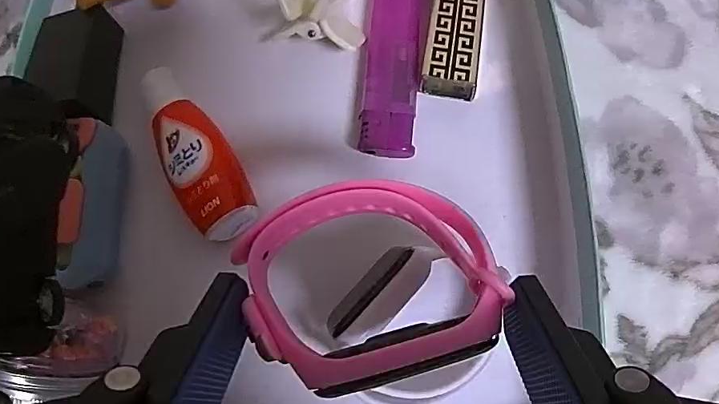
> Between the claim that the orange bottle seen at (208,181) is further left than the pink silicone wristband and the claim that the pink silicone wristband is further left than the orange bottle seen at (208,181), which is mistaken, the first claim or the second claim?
the second claim
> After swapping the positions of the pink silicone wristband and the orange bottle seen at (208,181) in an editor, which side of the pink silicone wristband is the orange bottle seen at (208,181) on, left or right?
right
